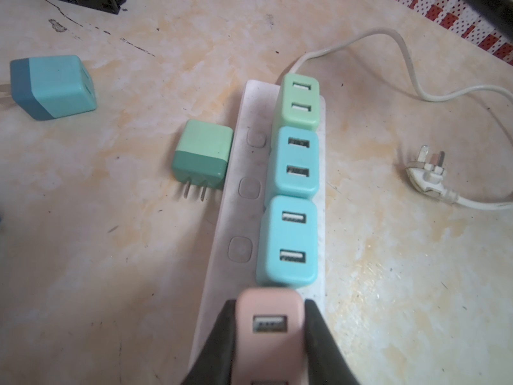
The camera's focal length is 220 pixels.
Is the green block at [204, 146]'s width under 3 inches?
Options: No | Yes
Yes
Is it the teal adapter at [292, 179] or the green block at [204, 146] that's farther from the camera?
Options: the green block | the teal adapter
the green block
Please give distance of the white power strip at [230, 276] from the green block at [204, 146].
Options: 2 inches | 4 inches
4 inches
